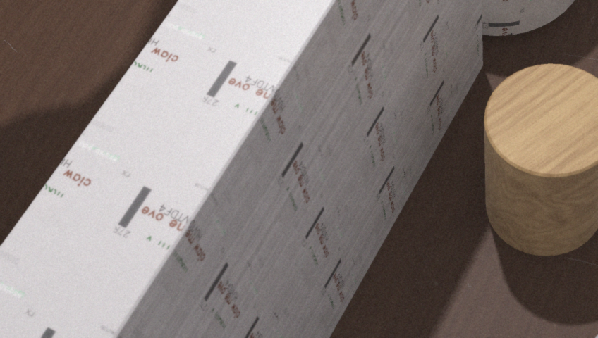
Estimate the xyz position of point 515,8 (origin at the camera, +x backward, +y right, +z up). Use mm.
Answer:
(-508, 109, 81)

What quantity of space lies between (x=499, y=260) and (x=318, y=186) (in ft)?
0.434

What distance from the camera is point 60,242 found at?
303 mm

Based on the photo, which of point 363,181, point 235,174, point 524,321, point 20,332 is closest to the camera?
point 20,332

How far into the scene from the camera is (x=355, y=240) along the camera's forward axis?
1.471ft

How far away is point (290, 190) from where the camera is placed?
359 mm

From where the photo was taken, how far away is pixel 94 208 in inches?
12.10

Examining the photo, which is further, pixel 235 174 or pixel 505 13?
pixel 505 13

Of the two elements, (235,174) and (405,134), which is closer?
(235,174)

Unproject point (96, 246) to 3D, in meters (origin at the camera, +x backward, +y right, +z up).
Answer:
(-0.301, -0.060, -0.023)

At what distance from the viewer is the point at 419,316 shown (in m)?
0.468

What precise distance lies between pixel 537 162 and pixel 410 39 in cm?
7.1

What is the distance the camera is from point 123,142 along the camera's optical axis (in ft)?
1.041

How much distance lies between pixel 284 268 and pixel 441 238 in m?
0.126

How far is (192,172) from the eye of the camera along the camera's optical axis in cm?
30.8

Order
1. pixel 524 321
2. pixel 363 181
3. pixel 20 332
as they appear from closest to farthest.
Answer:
pixel 20 332 → pixel 363 181 → pixel 524 321

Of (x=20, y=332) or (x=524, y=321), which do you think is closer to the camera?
(x=20, y=332)

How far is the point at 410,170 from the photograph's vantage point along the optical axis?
1.585ft

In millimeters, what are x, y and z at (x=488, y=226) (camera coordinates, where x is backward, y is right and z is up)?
(-484, 91, -28)

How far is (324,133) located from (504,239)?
5.78 inches

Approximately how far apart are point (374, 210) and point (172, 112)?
0.160 meters

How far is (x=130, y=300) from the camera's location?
0.290m

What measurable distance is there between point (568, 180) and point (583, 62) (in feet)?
0.436
